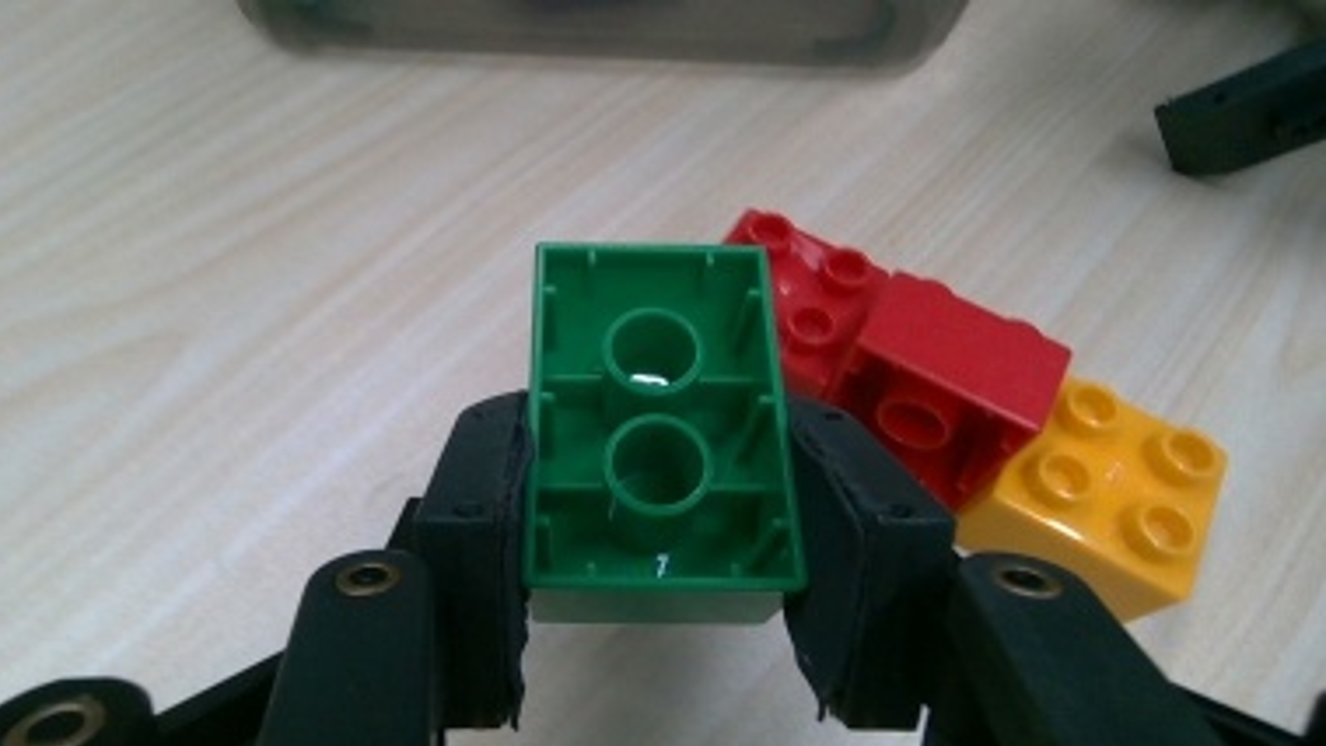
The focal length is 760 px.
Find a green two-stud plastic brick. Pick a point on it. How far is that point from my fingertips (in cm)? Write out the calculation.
Where the fingertips would meet: pixel (648, 470), depth ≈ 11.4 cm
Green two-stud plastic brick: pixel (663, 534), depth ≈ 9.1 cm
Ahead = object depth - fingertip depth = 9.1 - 11.4 = -2.3 cm
Right of the fingertips ≈ 0.0 cm
Down from the fingertips ≈ 0.6 cm
Total distance = √(ahead² + right² + down²) = √((-2.3)² + 0.0² + 0.6²) = 2.4 cm
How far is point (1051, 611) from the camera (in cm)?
6.5
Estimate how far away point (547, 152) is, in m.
0.19
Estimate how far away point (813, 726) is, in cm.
12.6
